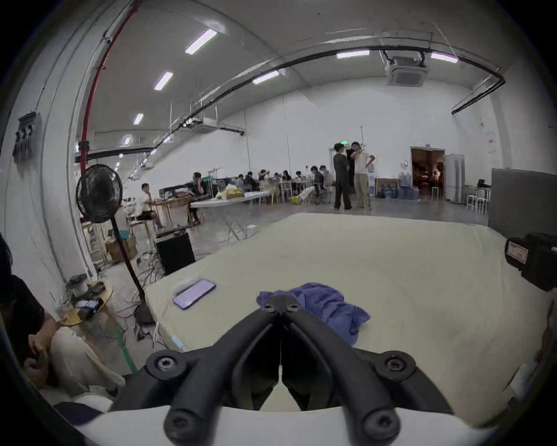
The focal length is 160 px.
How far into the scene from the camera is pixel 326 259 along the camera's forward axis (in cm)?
70.2

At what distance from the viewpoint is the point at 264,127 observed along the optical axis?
25.265ft

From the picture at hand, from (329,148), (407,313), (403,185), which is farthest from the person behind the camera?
(329,148)

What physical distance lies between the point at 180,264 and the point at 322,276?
1514 millimetres

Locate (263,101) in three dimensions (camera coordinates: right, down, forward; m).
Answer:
(-0.826, -6.503, 7.228)

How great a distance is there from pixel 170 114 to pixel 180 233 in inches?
341.24

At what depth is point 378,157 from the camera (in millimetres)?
5565

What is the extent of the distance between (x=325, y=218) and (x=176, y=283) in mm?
1215

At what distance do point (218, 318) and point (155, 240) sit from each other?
1483 mm

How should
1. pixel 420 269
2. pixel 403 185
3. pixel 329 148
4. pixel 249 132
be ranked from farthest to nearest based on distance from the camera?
pixel 249 132
pixel 329 148
pixel 403 185
pixel 420 269

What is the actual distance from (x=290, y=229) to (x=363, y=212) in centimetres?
326.0

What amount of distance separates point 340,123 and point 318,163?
2.058m

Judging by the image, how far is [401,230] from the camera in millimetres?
904

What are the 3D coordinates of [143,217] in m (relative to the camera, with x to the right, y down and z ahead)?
(-2.978, -0.119, 2.855)

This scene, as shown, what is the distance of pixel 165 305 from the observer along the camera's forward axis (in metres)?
0.445

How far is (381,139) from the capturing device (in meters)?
5.260

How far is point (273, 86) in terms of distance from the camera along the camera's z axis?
5840mm

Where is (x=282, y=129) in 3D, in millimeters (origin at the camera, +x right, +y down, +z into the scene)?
(192, -4615, 7255)

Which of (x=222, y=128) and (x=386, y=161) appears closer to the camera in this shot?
(x=386, y=161)

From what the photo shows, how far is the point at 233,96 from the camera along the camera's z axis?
20.560ft

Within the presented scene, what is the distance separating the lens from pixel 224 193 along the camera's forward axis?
1154 mm

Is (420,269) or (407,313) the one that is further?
(420,269)

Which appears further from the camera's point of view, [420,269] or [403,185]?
[403,185]
